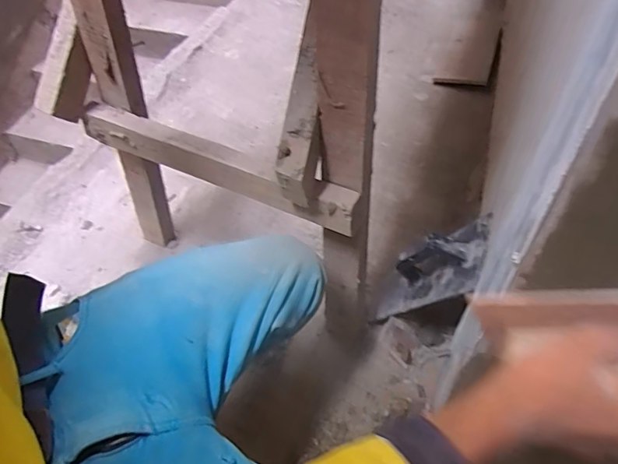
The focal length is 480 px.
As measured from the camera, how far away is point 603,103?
220 mm

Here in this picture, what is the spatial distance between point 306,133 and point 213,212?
507 millimetres

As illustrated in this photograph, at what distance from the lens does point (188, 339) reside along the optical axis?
49.4 cm

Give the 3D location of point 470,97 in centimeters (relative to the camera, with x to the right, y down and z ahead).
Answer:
(41.2, -34.3, 121.4)

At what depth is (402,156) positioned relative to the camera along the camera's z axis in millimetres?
1105

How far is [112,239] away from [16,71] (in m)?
1.526

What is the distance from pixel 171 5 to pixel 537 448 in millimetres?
2150

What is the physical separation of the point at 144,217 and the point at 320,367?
17.14 inches

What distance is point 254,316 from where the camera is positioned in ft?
1.721

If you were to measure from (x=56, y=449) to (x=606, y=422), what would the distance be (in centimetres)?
44.1

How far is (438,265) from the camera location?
2.278ft

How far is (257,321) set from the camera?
52.4 cm

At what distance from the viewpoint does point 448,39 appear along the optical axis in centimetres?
141.9

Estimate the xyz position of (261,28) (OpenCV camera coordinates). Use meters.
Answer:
(-0.146, -0.632, 1.477)

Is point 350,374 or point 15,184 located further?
point 15,184

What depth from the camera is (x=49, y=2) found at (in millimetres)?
2004

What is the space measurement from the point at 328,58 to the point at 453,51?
102.4 cm

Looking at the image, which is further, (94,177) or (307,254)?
(94,177)

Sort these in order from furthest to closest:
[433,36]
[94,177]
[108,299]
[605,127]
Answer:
[433,36], [94,177], [108,299], [605,127]

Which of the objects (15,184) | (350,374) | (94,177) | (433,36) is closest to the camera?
(350,374)

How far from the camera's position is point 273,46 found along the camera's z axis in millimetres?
1421

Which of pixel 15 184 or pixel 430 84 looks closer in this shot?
pixel 430 84

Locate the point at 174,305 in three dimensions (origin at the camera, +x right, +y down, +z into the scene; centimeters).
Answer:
(-14.4, 7.9, 51.0)
